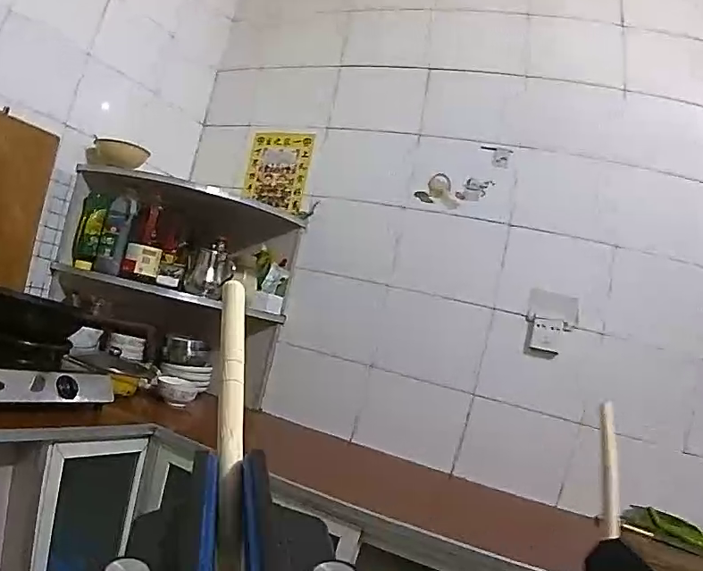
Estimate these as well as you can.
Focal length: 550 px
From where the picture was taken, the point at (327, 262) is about 177 cm away.
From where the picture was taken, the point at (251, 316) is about 167 cm away.
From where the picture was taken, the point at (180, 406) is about 147 cm away.
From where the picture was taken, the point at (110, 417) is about 113 cm away.
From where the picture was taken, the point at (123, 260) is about 153 cm away.
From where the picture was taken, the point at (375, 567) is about 98 cm away.
